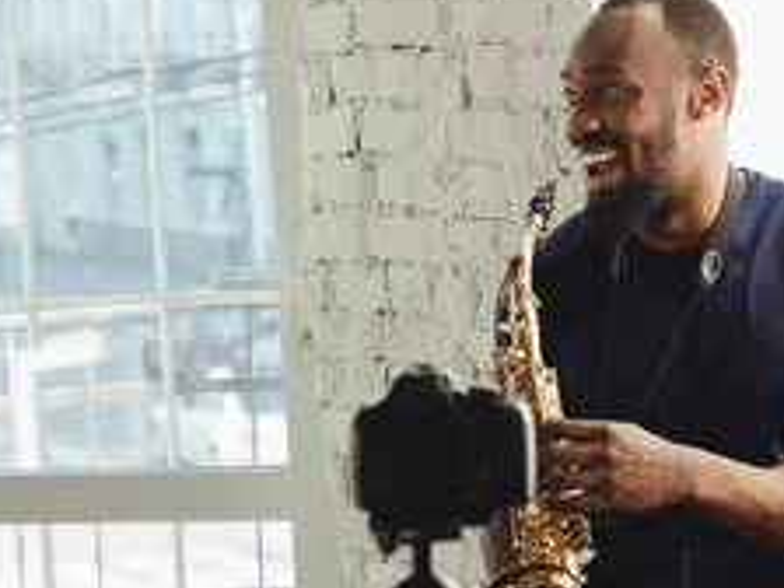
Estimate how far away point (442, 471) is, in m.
1.396
